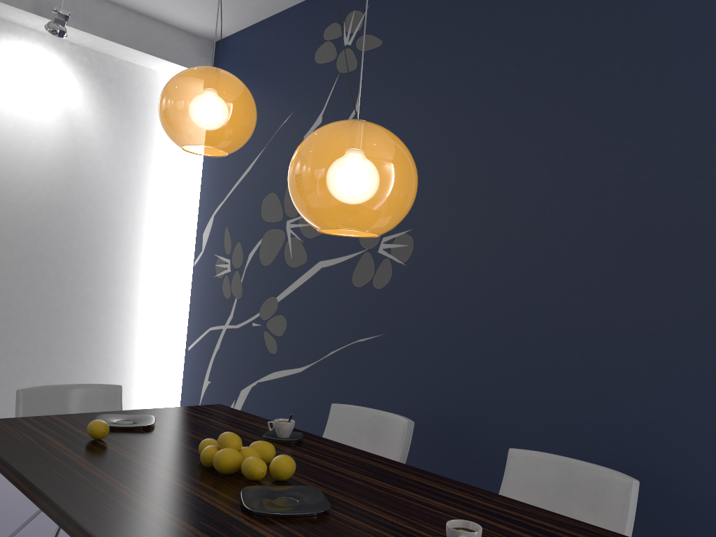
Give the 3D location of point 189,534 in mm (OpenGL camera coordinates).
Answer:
(-386, -607, -1416)

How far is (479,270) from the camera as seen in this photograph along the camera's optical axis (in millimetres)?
3209

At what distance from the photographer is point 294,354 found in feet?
13.9

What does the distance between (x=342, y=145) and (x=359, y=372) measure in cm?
240

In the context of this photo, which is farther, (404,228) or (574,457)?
(404,228)

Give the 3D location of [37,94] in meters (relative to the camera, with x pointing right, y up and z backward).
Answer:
(-2.44, 1.33, -4.72)

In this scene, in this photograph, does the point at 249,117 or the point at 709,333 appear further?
the point at 709,333

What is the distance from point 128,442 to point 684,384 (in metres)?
2.13

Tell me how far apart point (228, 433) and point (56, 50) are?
4083 mm

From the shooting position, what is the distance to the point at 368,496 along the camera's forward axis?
1.79 metres

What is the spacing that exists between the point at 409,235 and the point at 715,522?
199 cm

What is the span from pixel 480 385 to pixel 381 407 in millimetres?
709

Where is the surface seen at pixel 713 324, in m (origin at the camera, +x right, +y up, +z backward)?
(1.38, -0.22, -2.41)

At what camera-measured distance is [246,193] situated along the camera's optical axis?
4833mm

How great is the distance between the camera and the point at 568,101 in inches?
116

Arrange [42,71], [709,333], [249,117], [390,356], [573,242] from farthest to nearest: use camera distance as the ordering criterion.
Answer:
[42,71] > [390,356] > [573,242] > [709,333] > [249,117]

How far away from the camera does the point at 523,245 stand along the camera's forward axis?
3.04 meters

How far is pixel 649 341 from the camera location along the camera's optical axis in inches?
101

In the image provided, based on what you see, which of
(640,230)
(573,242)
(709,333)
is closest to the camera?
(709,333)

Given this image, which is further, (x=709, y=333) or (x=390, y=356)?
(x=390, y=356)

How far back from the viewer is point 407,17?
3.76 m

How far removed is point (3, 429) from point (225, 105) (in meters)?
1.41

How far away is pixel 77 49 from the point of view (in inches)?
194
